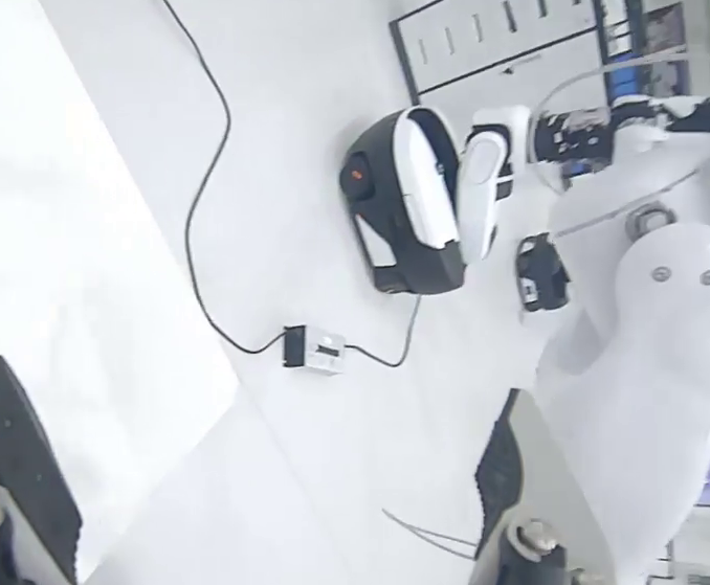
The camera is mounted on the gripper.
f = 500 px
### Depth comparison between the surface at (492,63) and the surface at (76,451): which is farther?
A. the surface at (492,63)
B. the surface at (76,451)
A

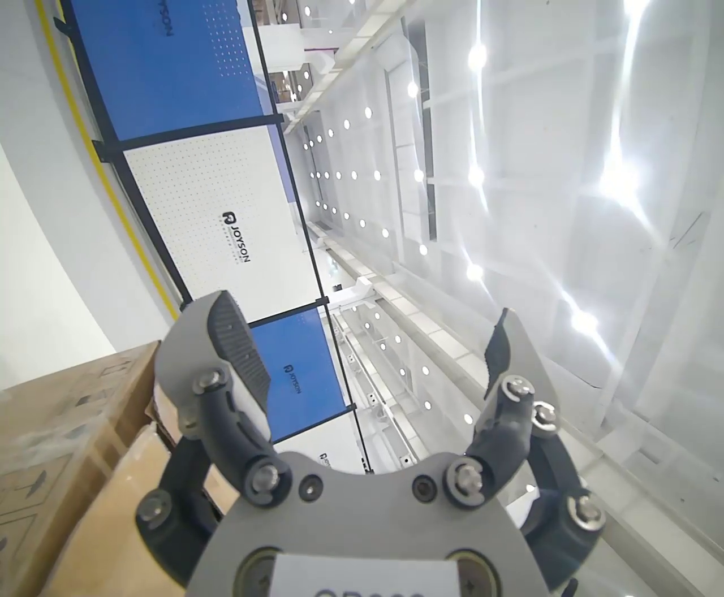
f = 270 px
### Depth comparison between the surface at (190,119) and the surface at (104,367): which is farther?
A. the surface at (104,367)
B. the surface at (190,119)
B

